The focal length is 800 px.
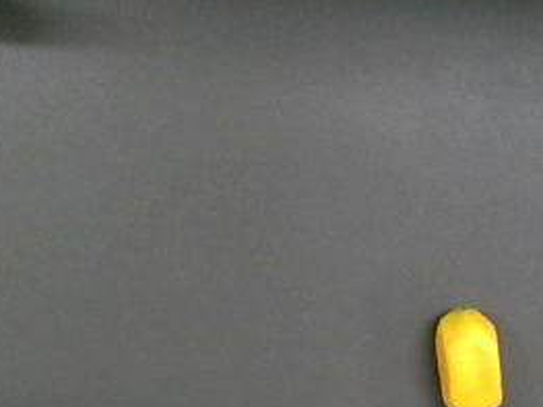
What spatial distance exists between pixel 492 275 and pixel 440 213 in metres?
0.063

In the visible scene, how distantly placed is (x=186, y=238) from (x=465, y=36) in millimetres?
264

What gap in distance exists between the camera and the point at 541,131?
0.605 meters

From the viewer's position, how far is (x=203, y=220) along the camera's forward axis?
61.6 cm

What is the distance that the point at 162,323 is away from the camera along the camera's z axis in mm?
617

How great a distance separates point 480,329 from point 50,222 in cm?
33.3

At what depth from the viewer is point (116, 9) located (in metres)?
0.619

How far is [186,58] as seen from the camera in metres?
0.617

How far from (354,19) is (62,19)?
0.220 metres

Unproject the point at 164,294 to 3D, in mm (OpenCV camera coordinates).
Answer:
(-82, 71, 617)

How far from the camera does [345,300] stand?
61.1cm

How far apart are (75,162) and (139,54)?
9.5 cm

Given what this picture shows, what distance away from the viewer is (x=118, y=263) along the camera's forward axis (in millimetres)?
618

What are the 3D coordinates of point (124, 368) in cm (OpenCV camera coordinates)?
(-11.3, 12.8, 61.8)

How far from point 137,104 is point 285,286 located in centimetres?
17.9

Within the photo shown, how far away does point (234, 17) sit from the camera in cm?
61.5

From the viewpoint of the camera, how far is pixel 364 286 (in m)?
0.610

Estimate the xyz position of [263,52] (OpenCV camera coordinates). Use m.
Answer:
(-0.005, -0.114, 0.614)
